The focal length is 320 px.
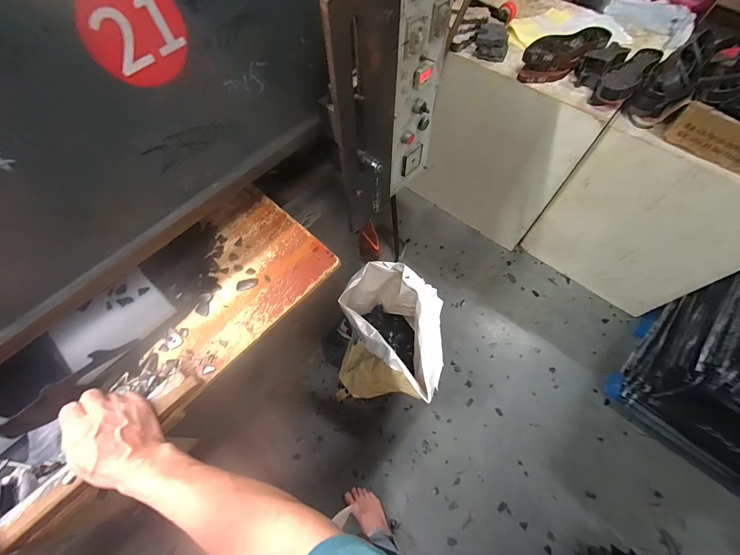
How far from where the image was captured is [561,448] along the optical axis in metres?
1.187

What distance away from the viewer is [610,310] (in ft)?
4.752

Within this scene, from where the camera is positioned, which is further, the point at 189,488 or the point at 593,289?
the point at 593,289

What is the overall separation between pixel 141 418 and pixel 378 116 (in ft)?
1.944

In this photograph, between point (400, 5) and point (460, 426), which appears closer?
point (400, 5)

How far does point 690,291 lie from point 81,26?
5.802 feet

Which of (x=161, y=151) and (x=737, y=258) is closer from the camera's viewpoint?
(x=161, y=151)

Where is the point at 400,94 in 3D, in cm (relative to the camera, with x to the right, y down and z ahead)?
(5.7, -34.2, 58.7)

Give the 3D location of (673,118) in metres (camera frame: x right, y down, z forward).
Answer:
(0.907, -0.474, 0.942)

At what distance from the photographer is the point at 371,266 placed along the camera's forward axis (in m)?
1.007

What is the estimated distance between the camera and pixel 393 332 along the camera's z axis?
1.268 meters

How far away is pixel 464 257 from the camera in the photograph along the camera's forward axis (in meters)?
1.609

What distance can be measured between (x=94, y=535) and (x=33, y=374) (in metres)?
1.085

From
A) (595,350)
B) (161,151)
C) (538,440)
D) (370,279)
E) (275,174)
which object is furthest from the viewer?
(595,350)

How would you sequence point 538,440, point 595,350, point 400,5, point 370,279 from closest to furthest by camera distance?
point 400,5 → point 370,279 → point 538,440 → point 595,350

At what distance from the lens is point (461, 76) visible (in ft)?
3.821

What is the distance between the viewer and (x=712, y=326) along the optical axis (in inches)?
38.71

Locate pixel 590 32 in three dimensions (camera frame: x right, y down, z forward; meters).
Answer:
(0.721, -0.800, 1.030)

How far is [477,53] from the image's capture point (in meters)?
1.114

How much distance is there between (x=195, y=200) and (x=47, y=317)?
0.241 meters

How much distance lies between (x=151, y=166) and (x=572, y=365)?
1.548 meters

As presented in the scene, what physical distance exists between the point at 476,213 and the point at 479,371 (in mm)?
783

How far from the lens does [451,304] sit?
1474 mm
